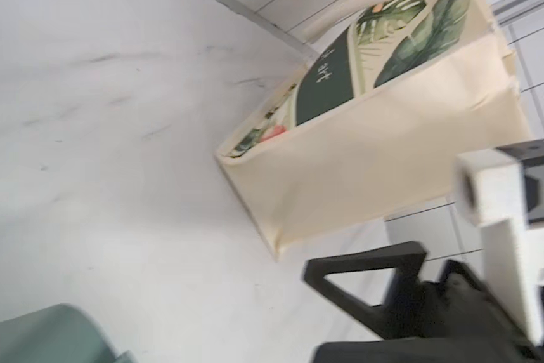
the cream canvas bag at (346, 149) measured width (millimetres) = 254
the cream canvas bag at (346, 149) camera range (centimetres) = 39.3
